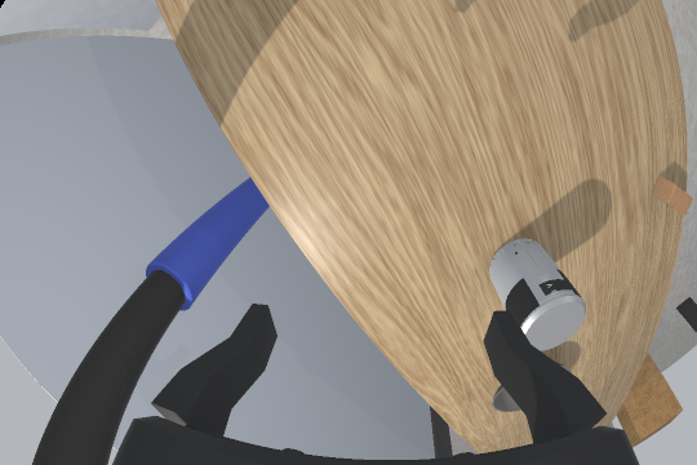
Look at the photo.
How far should the hand move laterally to line up with the box at (671,195)?
Right: 0.37 m
How far are the gripper fingertips from the can at (536,293)?
0.18 m
What is the depth gap between the gripper fingertips and the box at (671,195), along the approach direction only?
0.15 m
Relative to the gripper's current aim, how far over and up or down is the point at (385,132)?
Right: 0.00 m; up: 0.05 m
Estimate the camera's range to the point at (612,87).
0.21 m
